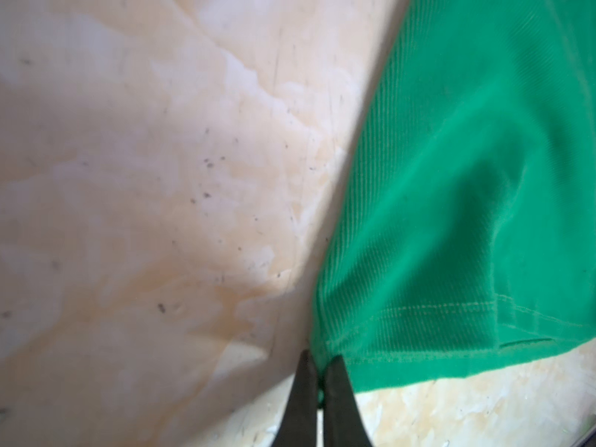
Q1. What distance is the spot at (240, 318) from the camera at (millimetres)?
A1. 86mm

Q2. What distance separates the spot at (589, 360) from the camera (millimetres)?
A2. 265mm

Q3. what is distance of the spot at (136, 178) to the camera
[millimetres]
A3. 69mm

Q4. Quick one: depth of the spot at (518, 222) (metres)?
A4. 0.130m

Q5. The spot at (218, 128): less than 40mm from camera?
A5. No

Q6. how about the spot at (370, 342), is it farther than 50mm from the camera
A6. Yes

